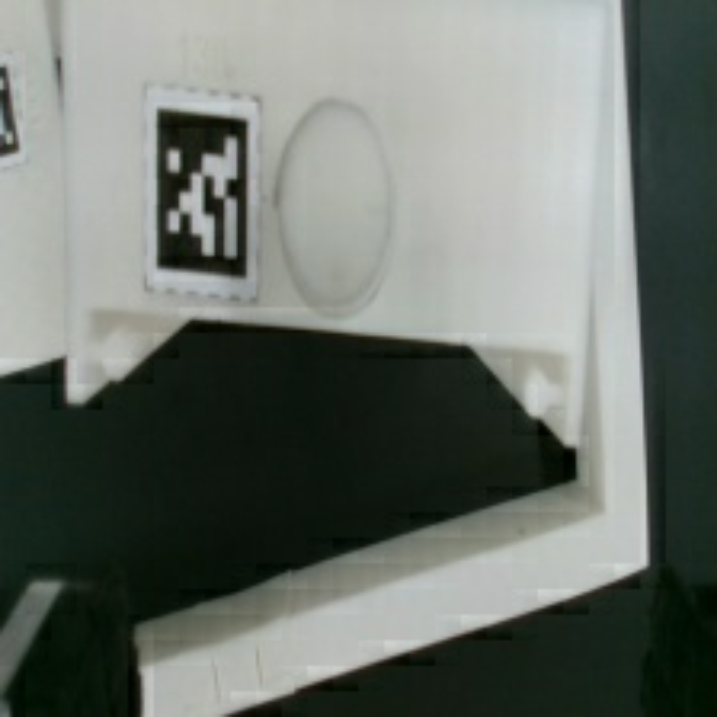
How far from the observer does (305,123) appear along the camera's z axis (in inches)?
3.47

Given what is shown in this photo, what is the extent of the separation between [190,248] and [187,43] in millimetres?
25

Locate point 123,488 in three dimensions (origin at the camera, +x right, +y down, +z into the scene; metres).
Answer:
(-0.120, 0.038, 0.253)

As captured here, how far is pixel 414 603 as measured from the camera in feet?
0.780

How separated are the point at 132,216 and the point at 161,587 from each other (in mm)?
177

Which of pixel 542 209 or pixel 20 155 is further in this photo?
pixel 20 155

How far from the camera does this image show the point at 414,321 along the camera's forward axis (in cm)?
11.7

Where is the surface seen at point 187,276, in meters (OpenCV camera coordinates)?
(-0.039, -0.010, 0.113)

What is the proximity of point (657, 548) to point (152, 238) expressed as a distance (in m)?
0.267

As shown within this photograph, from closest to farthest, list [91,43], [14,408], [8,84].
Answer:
[91,43] < [8,84] < [14,408]

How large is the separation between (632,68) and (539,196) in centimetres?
17.0

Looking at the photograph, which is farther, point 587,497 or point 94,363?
point 587,497

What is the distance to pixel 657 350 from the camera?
0.260m

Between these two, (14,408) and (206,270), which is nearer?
(206,270)

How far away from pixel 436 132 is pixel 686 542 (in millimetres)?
236

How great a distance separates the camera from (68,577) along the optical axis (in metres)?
0.255

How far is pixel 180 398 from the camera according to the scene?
9.85 inches

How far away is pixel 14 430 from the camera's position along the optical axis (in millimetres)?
247

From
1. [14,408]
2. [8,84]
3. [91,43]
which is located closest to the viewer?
[91,43]

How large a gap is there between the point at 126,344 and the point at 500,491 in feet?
0.646

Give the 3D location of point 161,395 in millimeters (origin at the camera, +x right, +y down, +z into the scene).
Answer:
(-99, 12, 250)

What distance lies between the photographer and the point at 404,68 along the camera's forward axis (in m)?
0.111

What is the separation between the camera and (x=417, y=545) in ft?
0.830
